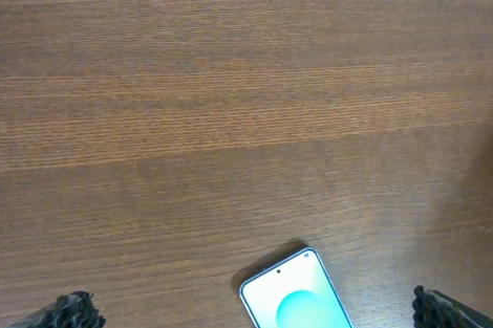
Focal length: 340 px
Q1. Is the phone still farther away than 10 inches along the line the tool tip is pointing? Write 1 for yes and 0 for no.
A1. 0

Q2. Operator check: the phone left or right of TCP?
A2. right

